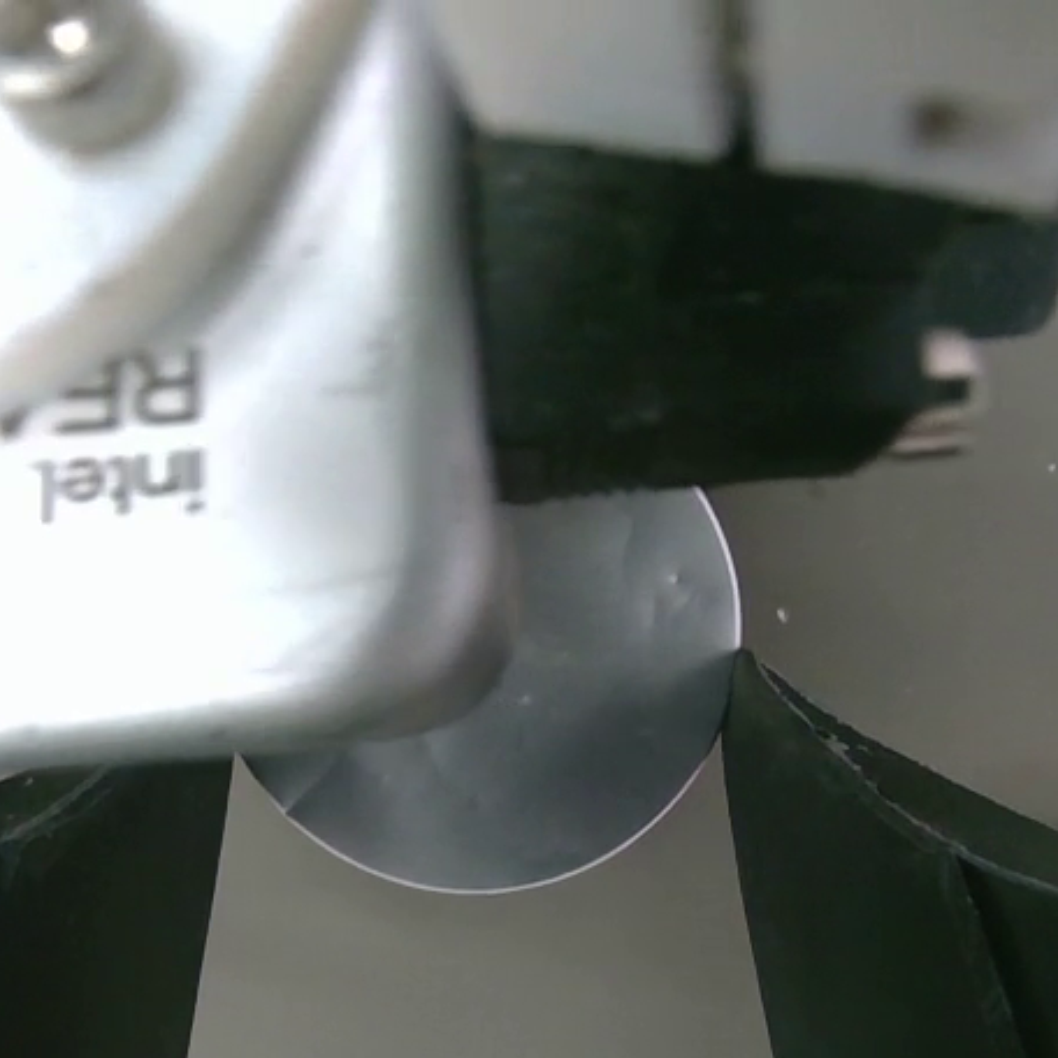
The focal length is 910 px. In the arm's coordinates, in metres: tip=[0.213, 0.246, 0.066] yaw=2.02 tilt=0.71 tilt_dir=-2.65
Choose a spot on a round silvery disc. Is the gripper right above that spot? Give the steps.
Round silvery disc: pixel (595, 729)
Going straight down, the gripper lands at: (482, 687)
Offset right in the picture ≈ 0.018 m
Offset up in the picture ≈ -0.003 m
Picture right, in the arm's axes = (cos(yaw), sin(yaw)) = (cos(2.02), sin(2.02)) = (-0.434, 0.901)
Picture up, in the arm's axes = (-sin(yaw), cos(yaw)) = (-0.901, -0.434)
Move = offset right * picture right + offset up * picture up = 0.018 * (-0.434, 0.901) + (-0.003) * (-0.901, -0.434) = (-0.005, 0.018) m
New position = tip + move = (0.213, 0.246) + (-0.005, 0.018) = (0.208, 0.264) m
Distance to move = sqrt((-0.005)^2 + 0.018^2) = 0.019 m
Lined up (within 0.02 m)? 0.019 < 0.02, so yes
